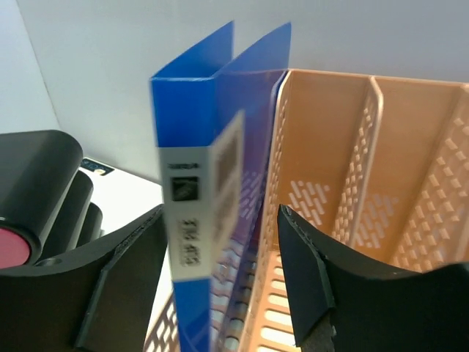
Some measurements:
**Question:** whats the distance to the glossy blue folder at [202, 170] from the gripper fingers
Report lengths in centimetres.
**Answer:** 4.0 cm

